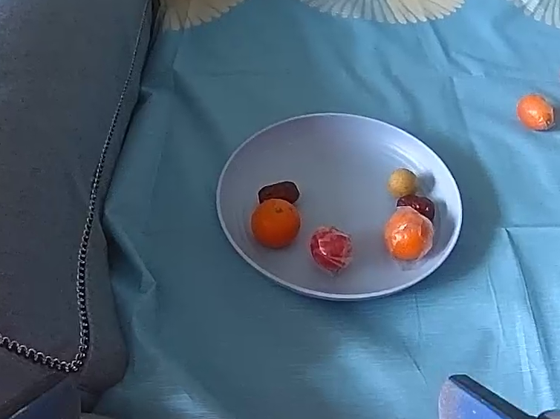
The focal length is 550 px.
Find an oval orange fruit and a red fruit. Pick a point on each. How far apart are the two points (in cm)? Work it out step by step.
Oval orange fruit: at (276, 217), depth ≈ 42.3 cm
Red fruit: at (330, 244), depth ≈ 40.8 cm
Offset across the image ≈ 4.4 cm
Depth offset = 42.3 - 40.8 = 1.5 cm
Distance = sqrt(offset across the image^2 + depth offset^2) = sqrt(4.4^2 + 1.5^2) = 4.6 cm
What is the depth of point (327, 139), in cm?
49.5
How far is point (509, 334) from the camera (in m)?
0.384
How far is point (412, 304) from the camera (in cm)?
40.3
